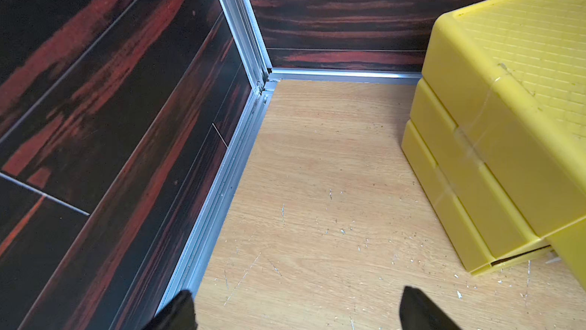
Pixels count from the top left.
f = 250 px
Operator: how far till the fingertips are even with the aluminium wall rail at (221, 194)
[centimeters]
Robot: 33.2 cm
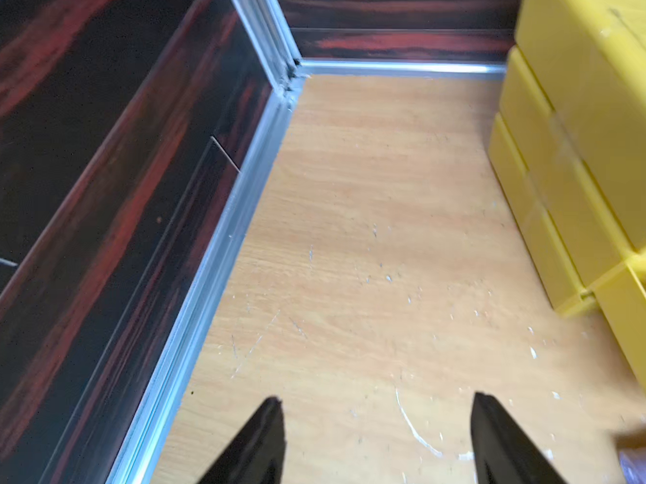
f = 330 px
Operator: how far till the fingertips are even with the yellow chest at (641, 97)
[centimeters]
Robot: 12.3 cm
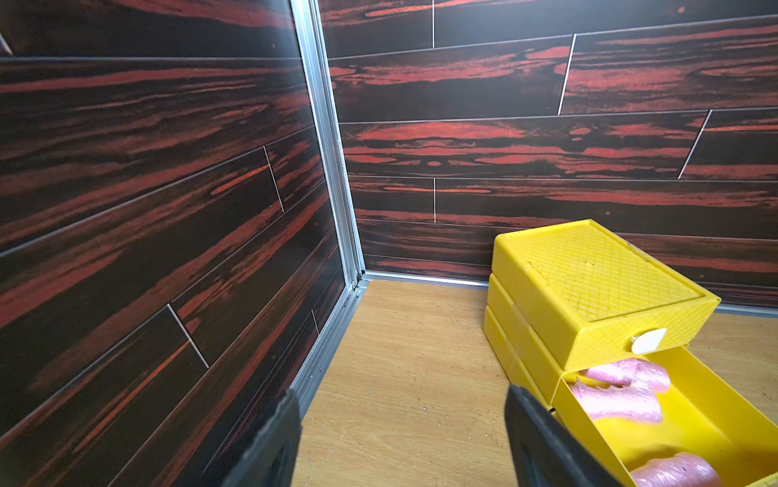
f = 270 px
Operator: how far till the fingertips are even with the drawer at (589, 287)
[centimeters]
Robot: 22.5 cm
